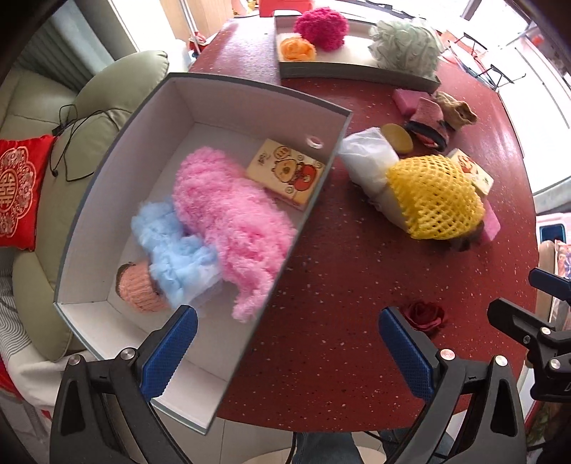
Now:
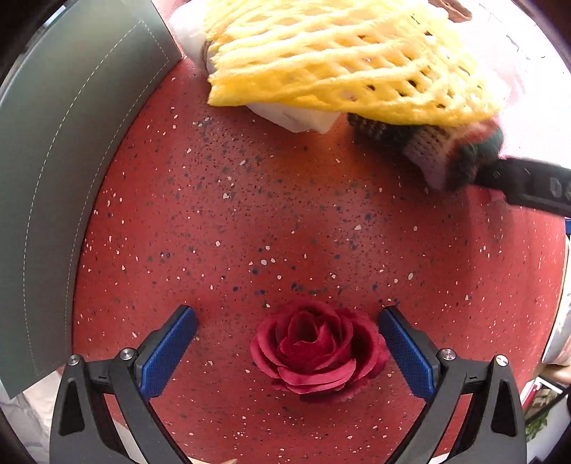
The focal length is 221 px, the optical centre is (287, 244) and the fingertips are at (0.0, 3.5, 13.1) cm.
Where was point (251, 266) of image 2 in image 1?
[391, 291]
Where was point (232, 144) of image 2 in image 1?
[378, 235]
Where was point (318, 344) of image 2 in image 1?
[425, 314]
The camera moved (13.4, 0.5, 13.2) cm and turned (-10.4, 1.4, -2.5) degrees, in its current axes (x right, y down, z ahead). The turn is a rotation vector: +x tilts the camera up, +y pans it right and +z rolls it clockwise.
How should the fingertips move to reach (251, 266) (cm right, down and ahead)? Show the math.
Same point in image 1: (391, 291)
Lens distortion: too large to triangulate
Depth by eye ≈ 11.4 cm
Right of the camera = (x - centre x) × depth / focal length = (251 - 287) × 11.4 / 221 = -1.9 cm
Down from the camera = (y - centre y) × depth / focal length = (266 - 244) × 11.4 / 221 = 1.1 cm
Offset = (right, down, depth) - fingertips = (-1.9, 1.1, 11.4) - (0.0, 3.5, 13.1) = (-1.9, -2.4, -1.7) cm
Would the fingertips close on that exact spot? no
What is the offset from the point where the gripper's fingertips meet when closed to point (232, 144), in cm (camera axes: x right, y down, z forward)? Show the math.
Same point in image 1: (378, 235)
Lens distortion: too large to triangulate
Depth by eye ≈ 11.2 cm
Right of the camera ≈ -3.1 cm
Down from the camera ≈ -5.6 cm
Offset = (right, down, depth) - fingertips = (-3.1, -5.6, 11.2) - (0.0, 3.5, 13.1) = (-3.1, -9.1, -1.9) cm
Would the fingertips close on that exact spot? no
